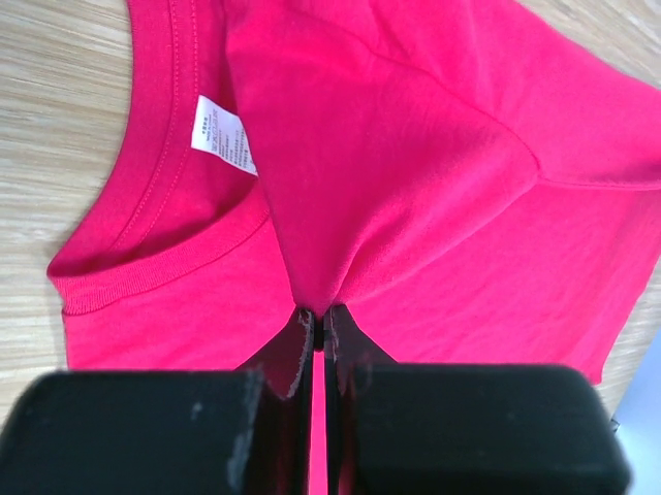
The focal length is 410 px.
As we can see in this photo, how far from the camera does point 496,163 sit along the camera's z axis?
254mm

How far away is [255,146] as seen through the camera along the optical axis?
18.6 centimetres

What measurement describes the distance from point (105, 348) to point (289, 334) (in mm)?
152

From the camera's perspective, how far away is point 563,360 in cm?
50.9

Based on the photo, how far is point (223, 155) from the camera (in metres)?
0.199

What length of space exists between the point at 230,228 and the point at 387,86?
0.376 feet

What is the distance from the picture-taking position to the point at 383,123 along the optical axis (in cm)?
21.1

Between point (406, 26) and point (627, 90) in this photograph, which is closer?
point (406, 26)

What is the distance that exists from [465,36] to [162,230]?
199 mm

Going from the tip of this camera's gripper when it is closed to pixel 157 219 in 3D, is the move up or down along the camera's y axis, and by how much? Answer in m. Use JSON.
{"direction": "up", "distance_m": 0.033}

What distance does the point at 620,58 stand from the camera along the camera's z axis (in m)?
0.341

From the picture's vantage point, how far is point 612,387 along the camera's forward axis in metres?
0.654

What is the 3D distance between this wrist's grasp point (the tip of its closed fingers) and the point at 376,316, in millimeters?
163

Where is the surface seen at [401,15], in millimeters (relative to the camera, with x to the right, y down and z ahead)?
(37, -125, 215)

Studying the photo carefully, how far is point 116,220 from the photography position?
18.8 cm

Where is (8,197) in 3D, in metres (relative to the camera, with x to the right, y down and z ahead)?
(-0.134, -0.022, 0.166)

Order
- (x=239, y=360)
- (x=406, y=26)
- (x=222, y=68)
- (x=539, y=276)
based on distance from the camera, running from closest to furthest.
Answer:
(x=222, y=68), (x=406, y=26), (x=239, y=360), (x=539, y=276)

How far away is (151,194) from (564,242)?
38.2 centimetres

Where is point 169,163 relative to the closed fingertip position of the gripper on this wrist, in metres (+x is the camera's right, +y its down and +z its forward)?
(-0.073, -0.059, 0.042)

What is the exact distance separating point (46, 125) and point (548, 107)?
11.99 inches

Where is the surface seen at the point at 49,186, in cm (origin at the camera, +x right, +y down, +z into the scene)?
(-12.1, -2.7, 17.2)

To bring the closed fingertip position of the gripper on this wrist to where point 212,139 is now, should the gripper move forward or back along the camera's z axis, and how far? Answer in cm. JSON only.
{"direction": "forward", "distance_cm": 4.5}

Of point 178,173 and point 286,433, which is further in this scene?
point 178,173

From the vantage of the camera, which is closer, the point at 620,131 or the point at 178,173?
the point at 178,173

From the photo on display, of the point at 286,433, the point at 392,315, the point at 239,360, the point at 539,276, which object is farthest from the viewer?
the point at 539,276

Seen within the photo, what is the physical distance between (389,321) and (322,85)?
0.185 m

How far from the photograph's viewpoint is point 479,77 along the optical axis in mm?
247
